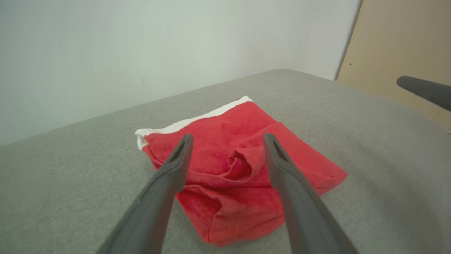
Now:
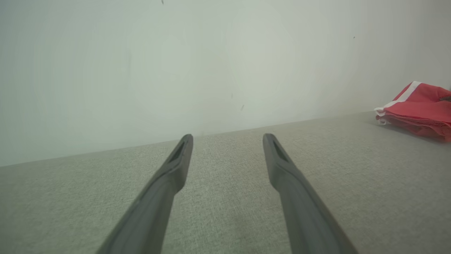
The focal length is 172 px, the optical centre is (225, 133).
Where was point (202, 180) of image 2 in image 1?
[64, 149]
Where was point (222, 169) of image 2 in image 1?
[87, 138]
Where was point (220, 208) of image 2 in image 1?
[71, 167]
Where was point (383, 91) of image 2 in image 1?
[281, 50]
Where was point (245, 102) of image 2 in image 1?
[144, 71]
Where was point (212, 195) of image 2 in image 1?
[68, 160]
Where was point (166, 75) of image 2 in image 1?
[42, 51]
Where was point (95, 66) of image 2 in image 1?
out of view
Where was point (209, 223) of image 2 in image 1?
[57, 179]
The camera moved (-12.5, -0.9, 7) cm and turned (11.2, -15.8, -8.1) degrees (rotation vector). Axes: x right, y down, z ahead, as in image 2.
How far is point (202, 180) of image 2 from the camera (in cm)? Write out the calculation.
In image 1: (64, 149)
Lens distortion: too large to triangulate
Estimated depth ≈ 19.2 cm
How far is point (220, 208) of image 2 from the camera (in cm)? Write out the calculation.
In image 1: (71, 167)
Lens distortion: too large to triangulate
Estimated depth ≈ 15.6 cm
